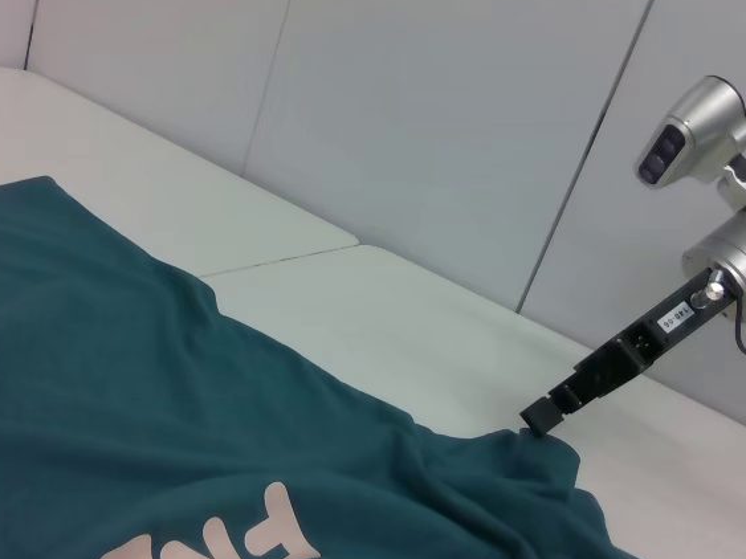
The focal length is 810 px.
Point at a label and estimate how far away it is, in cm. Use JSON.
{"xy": [680, 313], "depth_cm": 51.6}
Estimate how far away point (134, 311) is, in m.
0.56
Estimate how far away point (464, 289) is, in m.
0.87
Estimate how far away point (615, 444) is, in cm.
61.9
